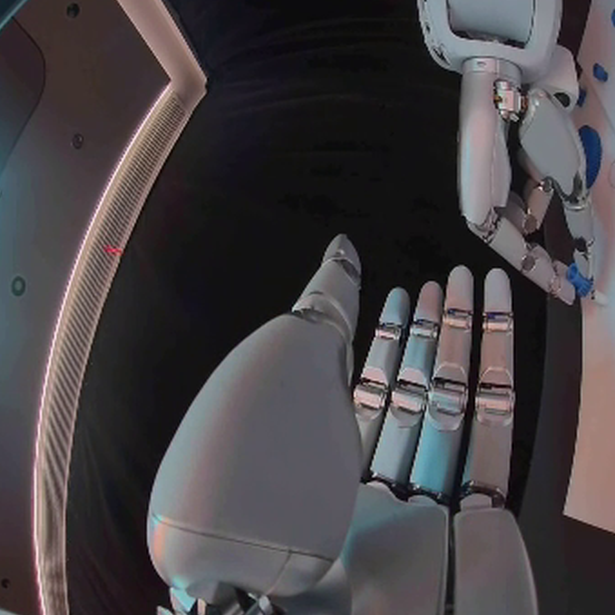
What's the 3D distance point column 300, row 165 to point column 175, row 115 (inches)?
39.0 inches.
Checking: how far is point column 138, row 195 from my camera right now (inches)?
45.4 inches.
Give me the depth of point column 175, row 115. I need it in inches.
49.1 inches.
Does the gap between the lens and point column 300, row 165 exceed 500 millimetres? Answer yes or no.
Yes.
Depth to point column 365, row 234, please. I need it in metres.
0.725 metres.
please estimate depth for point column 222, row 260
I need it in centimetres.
87.1 centimetres.
